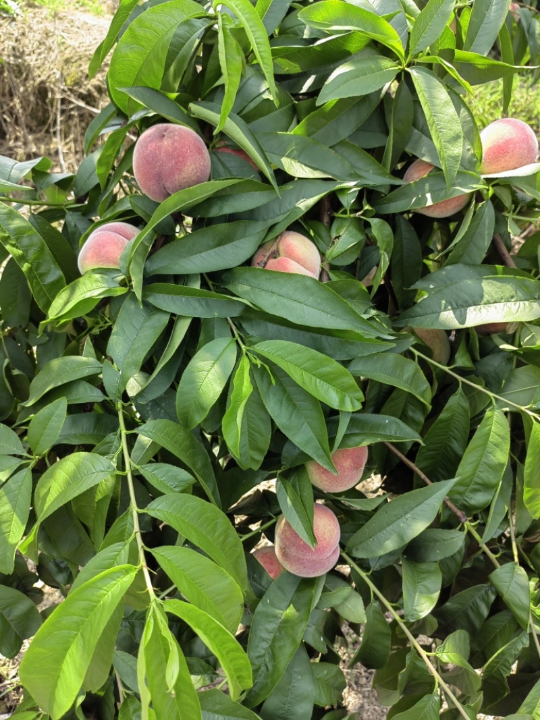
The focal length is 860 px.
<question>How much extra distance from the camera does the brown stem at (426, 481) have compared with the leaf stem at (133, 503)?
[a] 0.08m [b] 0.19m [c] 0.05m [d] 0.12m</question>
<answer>[d] 0.12m</answer>
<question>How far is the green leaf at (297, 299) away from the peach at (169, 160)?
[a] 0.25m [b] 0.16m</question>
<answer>[b] 0.16m</answer>
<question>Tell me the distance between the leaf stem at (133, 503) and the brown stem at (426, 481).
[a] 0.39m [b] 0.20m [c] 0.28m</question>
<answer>[c] 0.28m</answer>
